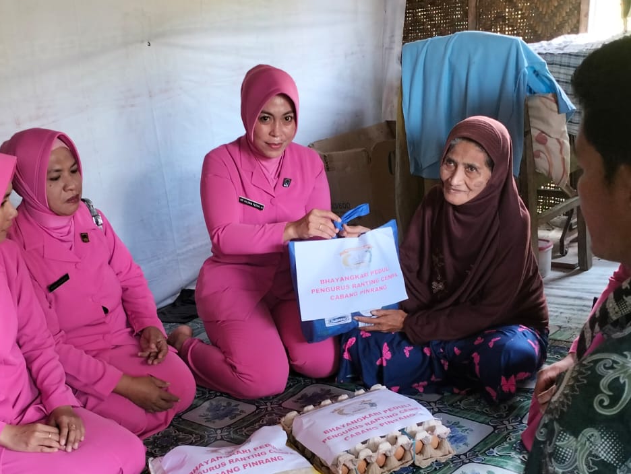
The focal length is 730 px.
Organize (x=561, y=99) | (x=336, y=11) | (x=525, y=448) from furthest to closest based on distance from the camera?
(x=336, y=11) → (x=561, y=99) → (x=525, y=448)

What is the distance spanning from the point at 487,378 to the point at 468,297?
287 millimetres

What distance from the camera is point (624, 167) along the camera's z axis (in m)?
0.75

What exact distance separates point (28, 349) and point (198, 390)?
70 cm

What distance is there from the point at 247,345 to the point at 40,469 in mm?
836

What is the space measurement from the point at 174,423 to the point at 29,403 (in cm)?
50

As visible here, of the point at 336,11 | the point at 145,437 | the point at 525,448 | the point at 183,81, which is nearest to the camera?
the point at 525,448

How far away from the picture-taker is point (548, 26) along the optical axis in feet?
14.0

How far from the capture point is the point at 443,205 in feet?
8.17

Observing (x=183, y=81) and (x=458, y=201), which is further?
(x=183, y=81)

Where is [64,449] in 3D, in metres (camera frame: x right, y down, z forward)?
(-0.66, 0.56, 1.85)

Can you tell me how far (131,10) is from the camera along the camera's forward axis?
3.16 m

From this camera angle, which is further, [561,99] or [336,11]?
[336,11]

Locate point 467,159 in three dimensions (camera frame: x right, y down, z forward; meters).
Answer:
(0.47, -0.23, 2.31)

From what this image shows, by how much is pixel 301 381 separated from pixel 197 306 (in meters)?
0.46

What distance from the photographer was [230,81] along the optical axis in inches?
144

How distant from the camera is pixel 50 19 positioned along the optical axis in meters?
2.86

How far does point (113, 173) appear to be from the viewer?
3138mm

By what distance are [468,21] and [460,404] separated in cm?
295

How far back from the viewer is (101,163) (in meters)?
3.08

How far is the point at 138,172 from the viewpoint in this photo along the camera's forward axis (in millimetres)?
3253

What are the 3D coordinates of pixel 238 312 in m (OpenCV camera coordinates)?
(-0.27, 0.27, 2.51)

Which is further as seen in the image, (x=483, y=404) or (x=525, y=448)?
(x=483, y=404)
